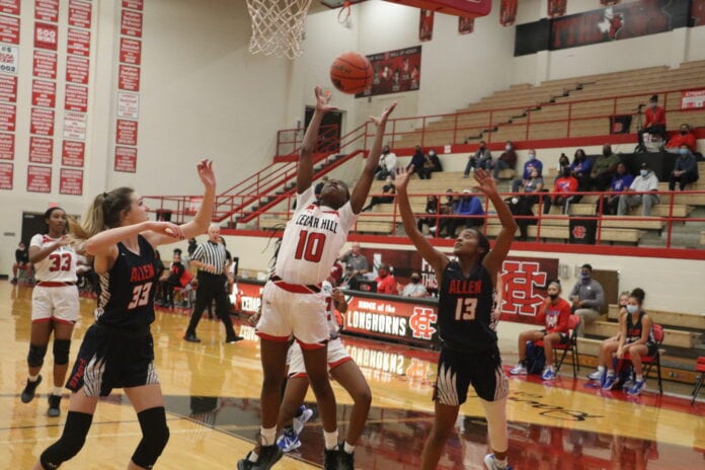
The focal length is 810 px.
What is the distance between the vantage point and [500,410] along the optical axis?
5391 mm

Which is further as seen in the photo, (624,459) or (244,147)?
(244,147)

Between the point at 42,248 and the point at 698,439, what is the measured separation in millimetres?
6729

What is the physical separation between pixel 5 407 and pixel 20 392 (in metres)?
0.87

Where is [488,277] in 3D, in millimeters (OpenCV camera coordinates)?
(897, 277, 5328)

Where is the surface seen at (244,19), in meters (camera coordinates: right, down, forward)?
(-3.88, -7.75, 29.12)

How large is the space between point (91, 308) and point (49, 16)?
11.8m

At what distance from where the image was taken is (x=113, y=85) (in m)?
26.7

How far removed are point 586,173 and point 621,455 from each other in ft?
38.0

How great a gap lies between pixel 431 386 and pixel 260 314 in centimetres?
542

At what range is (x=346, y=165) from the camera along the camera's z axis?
2773 cm

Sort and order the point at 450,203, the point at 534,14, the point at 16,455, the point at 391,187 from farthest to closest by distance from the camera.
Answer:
the point at 534,14 → the point at 391,187 → the point at 450,203 → the point at 16,455

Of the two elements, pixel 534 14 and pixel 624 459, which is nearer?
pixel 624 459

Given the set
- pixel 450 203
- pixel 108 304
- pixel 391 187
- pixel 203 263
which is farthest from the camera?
pixel 391 187

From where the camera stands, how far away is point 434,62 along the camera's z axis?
28234 millimetres

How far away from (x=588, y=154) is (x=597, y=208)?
3500 millimetres

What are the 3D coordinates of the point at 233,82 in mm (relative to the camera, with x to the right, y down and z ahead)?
(-4269, -5468, 29016)

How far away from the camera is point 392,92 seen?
1172 inches

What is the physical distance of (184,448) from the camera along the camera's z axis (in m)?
6.55

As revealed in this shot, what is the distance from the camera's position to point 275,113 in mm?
29953

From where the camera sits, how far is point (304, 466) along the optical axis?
6.14m

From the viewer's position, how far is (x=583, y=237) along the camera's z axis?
15.3m
